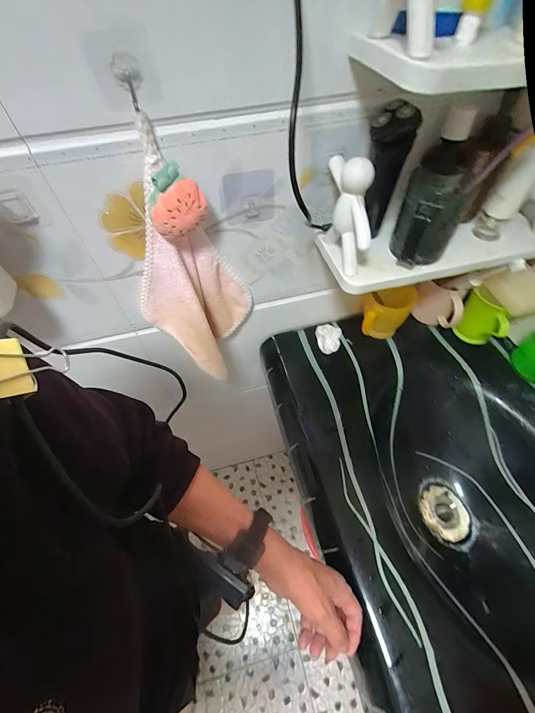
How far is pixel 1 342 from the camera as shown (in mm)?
164

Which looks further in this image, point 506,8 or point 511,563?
point 511,563

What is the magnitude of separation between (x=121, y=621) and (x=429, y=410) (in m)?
0.588

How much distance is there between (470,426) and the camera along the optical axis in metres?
0.601

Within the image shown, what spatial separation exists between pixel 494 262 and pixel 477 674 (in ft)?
1.744

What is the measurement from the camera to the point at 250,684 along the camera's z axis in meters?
0.943

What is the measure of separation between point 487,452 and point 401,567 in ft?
0.873

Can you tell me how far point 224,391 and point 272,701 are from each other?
0.924 m

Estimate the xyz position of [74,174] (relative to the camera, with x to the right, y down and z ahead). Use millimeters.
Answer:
(-213, -201, 351)

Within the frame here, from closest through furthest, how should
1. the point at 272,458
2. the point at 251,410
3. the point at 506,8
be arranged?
the point at 506,8, the point at 251,410, the point at 272,458

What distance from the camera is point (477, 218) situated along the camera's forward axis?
1.574 feet

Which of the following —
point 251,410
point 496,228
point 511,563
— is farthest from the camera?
point 251,410

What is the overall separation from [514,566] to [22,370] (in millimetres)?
707

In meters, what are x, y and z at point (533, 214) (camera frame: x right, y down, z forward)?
(0.382, -0.204, 0.456)

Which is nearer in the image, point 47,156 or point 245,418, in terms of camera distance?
point 47,156

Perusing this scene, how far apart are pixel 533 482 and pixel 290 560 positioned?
446mm

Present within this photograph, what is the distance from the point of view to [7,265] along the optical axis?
40.8cm

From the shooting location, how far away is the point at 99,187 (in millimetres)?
369

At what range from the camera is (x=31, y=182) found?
0.345 meters

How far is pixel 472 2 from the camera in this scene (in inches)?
10.09

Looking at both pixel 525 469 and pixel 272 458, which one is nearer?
pixel 525 469

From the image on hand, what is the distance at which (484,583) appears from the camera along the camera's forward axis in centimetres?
51.5

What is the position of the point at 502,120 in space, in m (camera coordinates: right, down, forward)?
(0.291, -0.293, 0.394)
